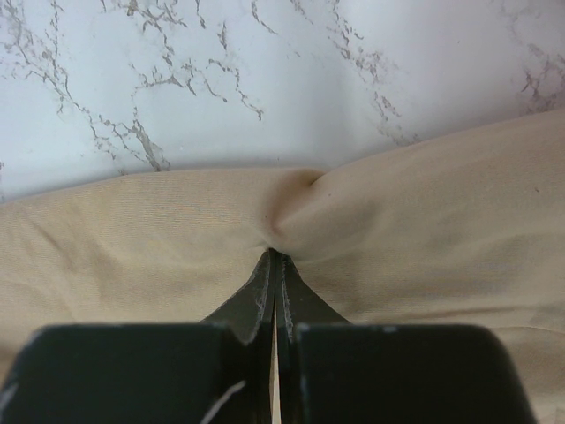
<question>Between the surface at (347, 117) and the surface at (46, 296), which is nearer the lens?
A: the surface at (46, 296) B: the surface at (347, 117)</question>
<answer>B: the surface at (347, 117)</answer>
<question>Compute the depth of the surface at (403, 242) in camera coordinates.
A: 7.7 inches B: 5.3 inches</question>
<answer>B: 5.3 inches</answer>
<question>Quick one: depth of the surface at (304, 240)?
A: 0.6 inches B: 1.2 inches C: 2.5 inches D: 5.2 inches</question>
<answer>D: 5.2 inches</answer>
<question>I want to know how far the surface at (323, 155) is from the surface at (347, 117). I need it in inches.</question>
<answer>0.7 inches.</answer>
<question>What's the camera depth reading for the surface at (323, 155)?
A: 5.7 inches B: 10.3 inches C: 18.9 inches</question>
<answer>A: 5.7 inches</answer>
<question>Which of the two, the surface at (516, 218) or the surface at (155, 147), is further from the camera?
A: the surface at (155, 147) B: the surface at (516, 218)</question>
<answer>A: the surface at (155, 147)</answer>
